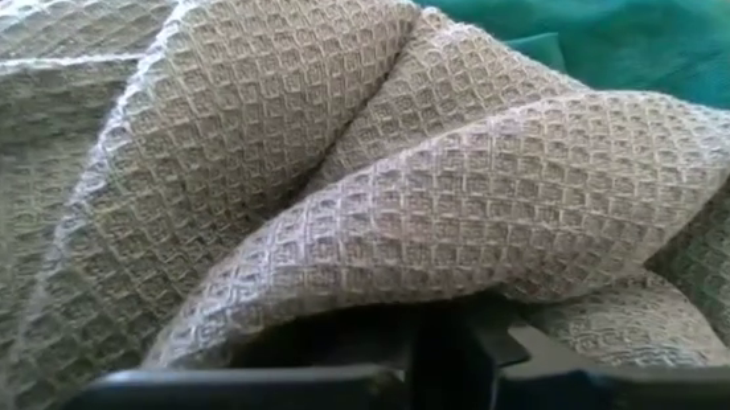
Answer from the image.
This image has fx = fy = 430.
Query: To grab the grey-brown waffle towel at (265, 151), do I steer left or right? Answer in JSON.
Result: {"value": "left"}
